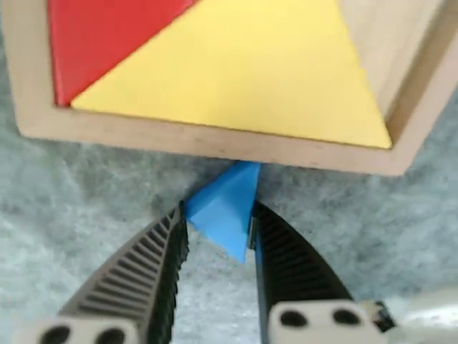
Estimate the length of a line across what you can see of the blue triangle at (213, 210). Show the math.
Real size ≈ 2.5 cm
Edges: (184, 208), (253, 213)
Size in the image = sqrt((253 - 184)^2 + (213 - 208)^2) = 69 px
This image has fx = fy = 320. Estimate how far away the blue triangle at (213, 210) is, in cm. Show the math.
Distance = focal length * real size / size in the image = 320 * 2.5 / 69 = 11.6 cm
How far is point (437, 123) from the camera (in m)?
0.114
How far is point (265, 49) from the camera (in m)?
0.083
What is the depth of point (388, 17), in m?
0.086
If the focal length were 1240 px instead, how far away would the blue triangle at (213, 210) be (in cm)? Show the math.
Distance = focal length * real size / size in the image = 1240 * 2.5 / 69 = 44.9 cm
